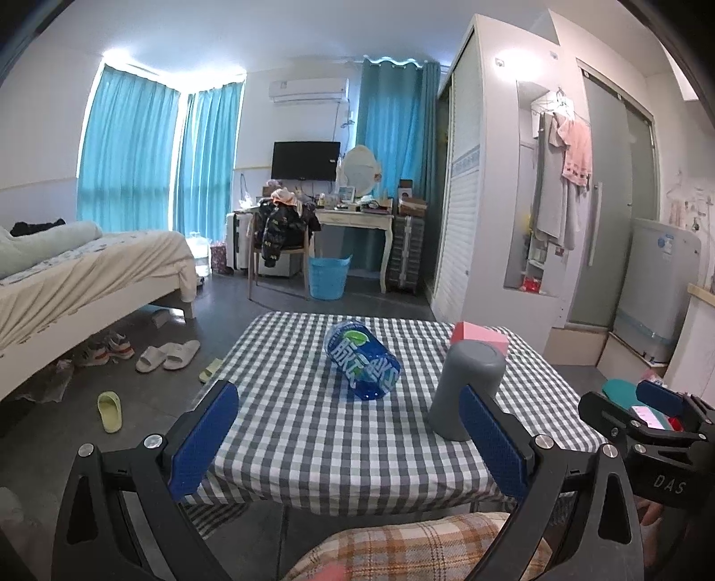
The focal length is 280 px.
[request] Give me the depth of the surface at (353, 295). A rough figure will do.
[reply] About 2.4 metres
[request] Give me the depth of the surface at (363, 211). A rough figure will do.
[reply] About 2.3 metres
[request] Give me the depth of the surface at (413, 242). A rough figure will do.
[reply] About 2.3 metres
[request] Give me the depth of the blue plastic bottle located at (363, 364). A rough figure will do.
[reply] About 0.3 metres
